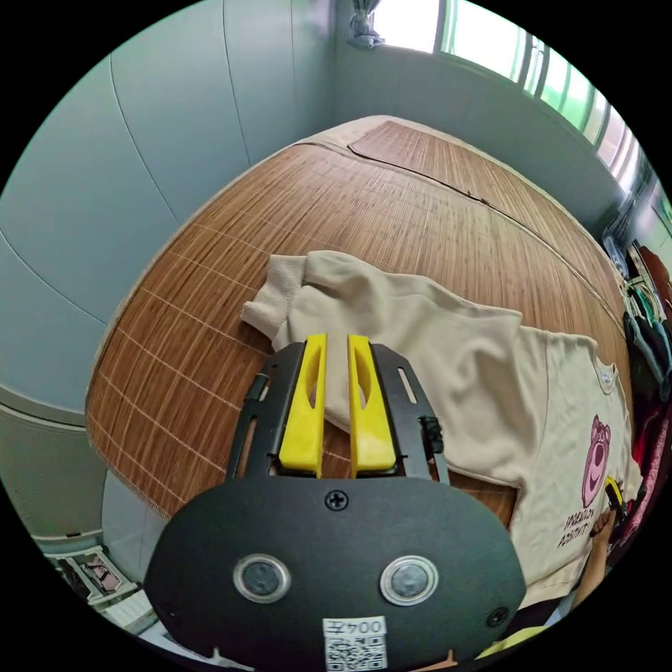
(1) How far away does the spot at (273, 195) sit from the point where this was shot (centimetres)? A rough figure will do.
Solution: About 33 centimetres.
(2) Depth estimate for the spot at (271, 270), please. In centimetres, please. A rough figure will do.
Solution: About 25 centimetres.
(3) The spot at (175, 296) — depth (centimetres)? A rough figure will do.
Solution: About 23 centimetres.
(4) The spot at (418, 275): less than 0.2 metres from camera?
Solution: No.
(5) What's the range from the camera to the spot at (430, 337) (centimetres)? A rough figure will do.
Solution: About 23 centimetres.
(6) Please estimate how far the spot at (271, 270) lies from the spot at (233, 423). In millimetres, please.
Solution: About 186 millimetres.
